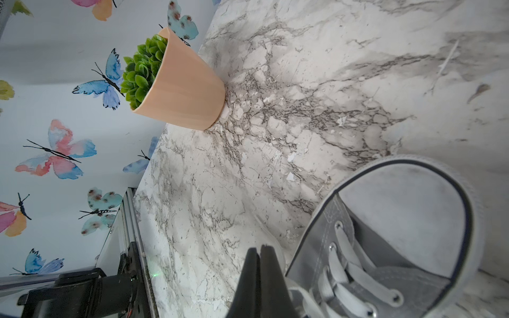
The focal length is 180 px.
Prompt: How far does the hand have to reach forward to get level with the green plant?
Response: Approximately 24.8 cm.

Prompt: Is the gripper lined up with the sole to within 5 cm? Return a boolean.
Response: false

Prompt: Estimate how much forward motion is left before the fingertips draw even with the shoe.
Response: Approximately 1.1 cm.

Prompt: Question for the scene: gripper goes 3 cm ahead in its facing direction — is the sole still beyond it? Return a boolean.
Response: false

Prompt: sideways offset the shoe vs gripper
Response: Maybe 8.1 cm right.

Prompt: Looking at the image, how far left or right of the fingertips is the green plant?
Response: That's 17.9 cm left.

